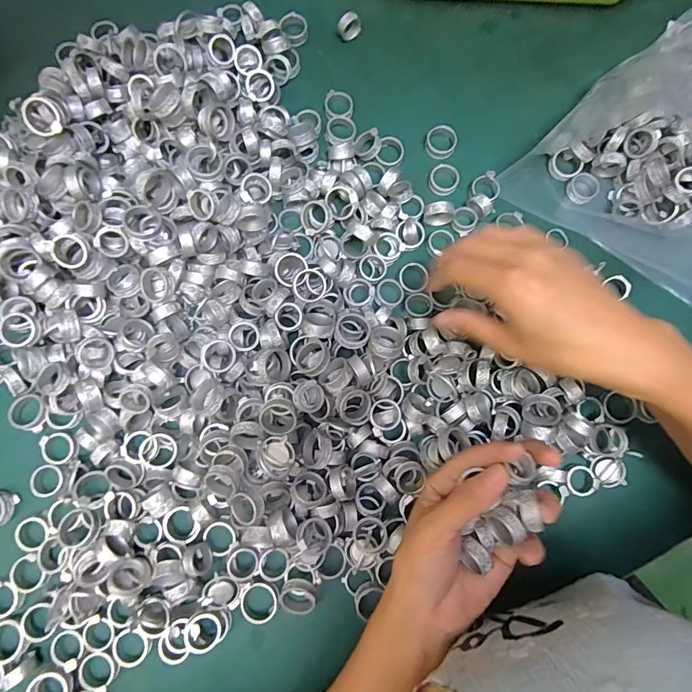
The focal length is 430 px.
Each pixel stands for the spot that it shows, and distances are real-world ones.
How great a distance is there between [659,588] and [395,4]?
4.165 ft

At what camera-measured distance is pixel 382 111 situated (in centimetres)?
41.7

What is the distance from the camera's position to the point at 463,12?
0.43 metres

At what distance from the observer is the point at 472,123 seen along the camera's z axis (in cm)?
41.2

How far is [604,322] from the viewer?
0.24 m

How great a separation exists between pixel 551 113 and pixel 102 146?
0.41 m

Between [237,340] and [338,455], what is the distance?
0.12 meters

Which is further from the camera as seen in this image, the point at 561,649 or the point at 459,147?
the point at 459,147

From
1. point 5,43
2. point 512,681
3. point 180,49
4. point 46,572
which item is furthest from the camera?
point 5,43

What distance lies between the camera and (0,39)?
16.34 inches

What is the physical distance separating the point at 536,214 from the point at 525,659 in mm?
326

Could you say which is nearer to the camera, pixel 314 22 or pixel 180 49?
pixel 180 49

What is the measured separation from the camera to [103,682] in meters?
0.32

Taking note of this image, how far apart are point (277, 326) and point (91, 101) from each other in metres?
0.25

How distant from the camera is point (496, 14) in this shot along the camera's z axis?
17.03 inches

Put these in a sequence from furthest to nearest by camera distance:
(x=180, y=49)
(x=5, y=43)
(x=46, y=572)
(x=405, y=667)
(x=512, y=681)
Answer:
(x=5, y=43), (x=180, y=49), (x=46, y=572), (x=405, y=667), (x=512, y=681)

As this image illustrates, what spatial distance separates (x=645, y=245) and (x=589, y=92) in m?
0.15

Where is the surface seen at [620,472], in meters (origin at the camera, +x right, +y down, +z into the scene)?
(0.218, 0.101, 0.348)

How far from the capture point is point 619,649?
0.20 metres

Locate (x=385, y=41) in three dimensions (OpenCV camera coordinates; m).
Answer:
(0.038, -0.300, 0.428)

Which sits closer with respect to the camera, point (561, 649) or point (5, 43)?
point (561, 649)

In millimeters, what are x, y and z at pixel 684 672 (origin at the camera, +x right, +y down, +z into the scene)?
(140, 135, 181)

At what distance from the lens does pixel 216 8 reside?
413 millimetres
